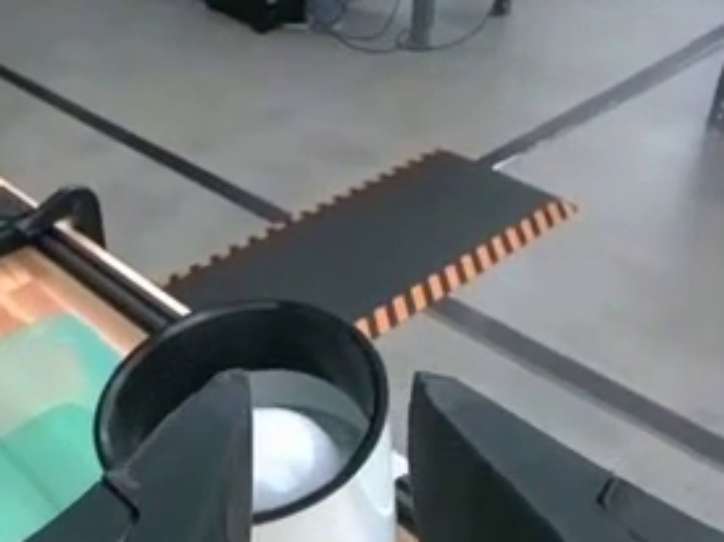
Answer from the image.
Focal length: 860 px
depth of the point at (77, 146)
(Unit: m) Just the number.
2.65
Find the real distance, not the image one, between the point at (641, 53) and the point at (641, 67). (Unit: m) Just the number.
0.12
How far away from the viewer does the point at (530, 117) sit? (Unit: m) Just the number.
2.92
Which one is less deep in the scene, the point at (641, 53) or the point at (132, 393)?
point at (132, 393)
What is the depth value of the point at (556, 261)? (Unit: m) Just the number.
2.25
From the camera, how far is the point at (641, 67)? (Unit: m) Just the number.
3.30
